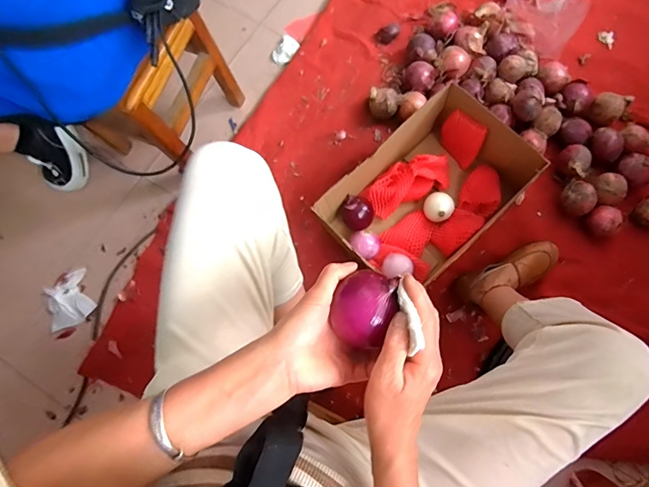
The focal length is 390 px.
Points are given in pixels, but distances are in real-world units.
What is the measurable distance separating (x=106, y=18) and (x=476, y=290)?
29.17 inches

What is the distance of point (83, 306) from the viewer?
92.9cm

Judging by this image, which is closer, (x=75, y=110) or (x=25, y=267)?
(x=75, y=110)

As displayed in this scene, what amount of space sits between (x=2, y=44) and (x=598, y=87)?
45.72 inches

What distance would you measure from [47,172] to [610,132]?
1290 millimetres

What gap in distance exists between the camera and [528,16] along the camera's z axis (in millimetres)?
946

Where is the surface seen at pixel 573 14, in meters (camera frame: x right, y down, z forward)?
(0.571, -0.523, 0.829)

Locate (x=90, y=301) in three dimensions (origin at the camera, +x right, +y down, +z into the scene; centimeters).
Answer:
(-51.8, 12.9, 93.3)

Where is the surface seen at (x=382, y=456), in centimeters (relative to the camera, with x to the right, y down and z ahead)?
(4.8, 17.2, 31.0)

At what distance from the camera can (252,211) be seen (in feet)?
1.64

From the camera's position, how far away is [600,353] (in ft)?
1.27

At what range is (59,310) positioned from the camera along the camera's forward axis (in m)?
0.92

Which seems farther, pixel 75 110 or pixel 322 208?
pixel 322 208

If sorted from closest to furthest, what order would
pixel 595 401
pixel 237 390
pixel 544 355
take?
pixel 237 390
pixel 595 401
pixel 544 355

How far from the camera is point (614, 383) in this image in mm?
368

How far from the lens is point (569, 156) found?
81.5 cm

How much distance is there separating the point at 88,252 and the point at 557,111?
1.13m

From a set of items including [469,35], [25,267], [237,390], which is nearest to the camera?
[237,390]

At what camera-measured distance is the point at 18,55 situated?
1.700 feet

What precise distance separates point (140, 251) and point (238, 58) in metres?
0.54

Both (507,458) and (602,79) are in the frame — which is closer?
(507,458)

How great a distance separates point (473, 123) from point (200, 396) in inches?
28.22

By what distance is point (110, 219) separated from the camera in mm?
980
